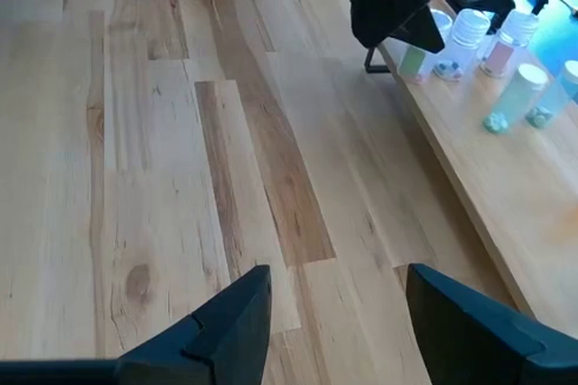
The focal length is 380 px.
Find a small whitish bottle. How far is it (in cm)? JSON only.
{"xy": [530, 78], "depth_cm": 31.9}
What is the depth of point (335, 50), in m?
0.48
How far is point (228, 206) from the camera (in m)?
0.33
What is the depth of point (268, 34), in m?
0.48
